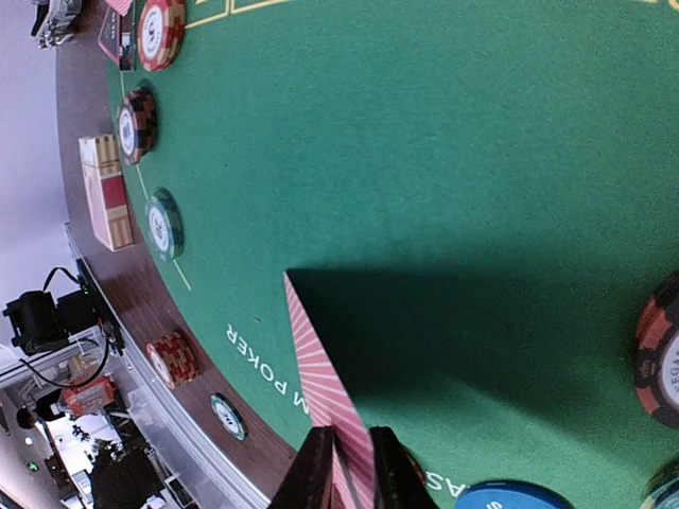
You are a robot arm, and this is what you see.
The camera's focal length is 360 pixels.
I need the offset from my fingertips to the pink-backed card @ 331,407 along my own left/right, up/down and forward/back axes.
5 mm left, 9 mm up, 7 mm forward
